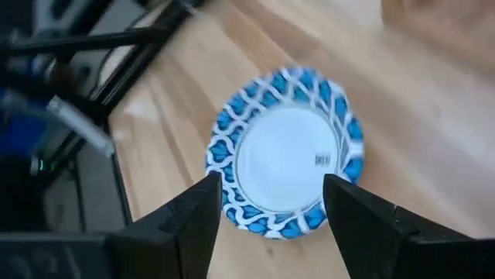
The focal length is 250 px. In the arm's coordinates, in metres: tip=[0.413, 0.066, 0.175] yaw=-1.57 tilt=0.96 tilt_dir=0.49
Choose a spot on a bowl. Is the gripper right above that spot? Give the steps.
Bowl: at (286, 162)
Spot straight below the gripper: (364, 227)
Gap right in the image ≈ -0.062 m
Gap up in the image ≈ 0.069 m
Image right, in the arm's axes = (cos(yaw), sin(yaw)) = (cos(-1.57), sin(-1.57)) = (0.001, -1.000)
Image up, in the arm's axes = (-sin(yaw), cos(yaw)) = (1.000, 0.001)
Move = gap right * image right + gap up * image up = -0.062 * (0.001, -1.000) + 0.069 * (1.000, 0.001) = (0.069, 0.062) m
Target = tip + move = (0.413, 0.066) + (0.069, 0.062) = (0.482, 0.128) m
Distance to move = sqrt(0.069^2 + 0.062^2) = 0.093 m
Lined up (within 0.02 m)? 0.093 >= 0.02, so no
